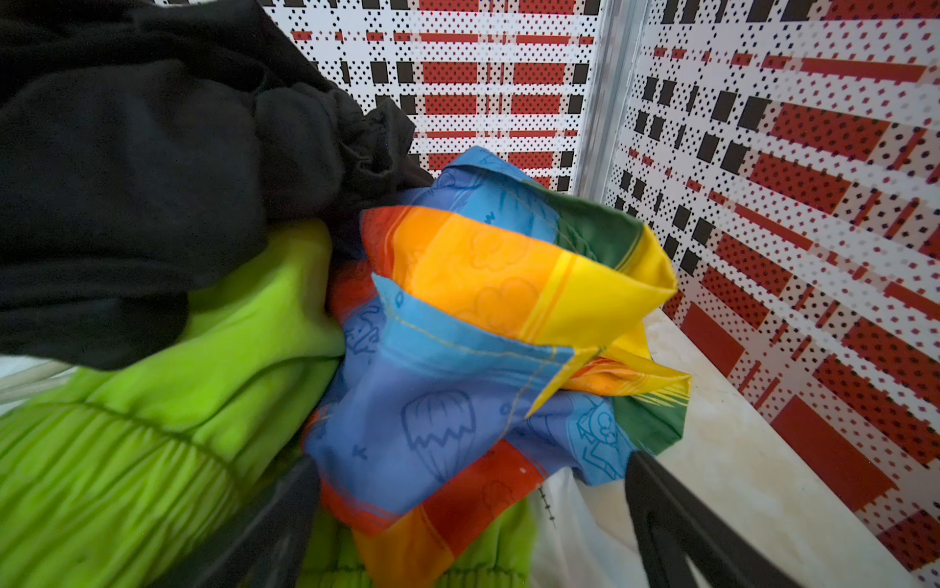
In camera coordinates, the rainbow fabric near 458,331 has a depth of 8.3 cm.
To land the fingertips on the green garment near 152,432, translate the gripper 7.7 cm left, 2.2 cm up and 0.5 cm back.
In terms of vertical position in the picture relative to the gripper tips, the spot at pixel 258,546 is further down.
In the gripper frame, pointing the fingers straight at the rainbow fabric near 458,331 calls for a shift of 0.3 cm left and 4.1 cm up.
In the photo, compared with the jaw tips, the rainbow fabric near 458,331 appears higher.
